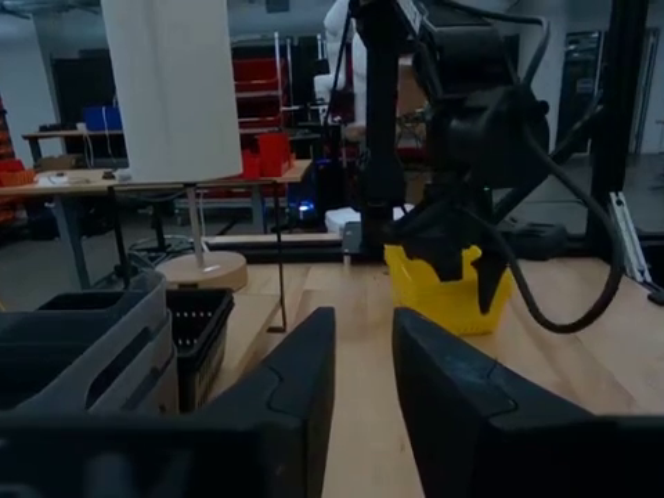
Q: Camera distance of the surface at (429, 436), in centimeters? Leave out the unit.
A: 8.0
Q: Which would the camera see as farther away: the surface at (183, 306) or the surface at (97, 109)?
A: surface at (97, 109)
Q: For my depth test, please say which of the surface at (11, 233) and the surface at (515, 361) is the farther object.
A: surface at (11, 233)
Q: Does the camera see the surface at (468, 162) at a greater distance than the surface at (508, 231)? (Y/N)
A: N
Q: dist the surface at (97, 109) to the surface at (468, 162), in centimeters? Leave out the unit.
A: 506.6
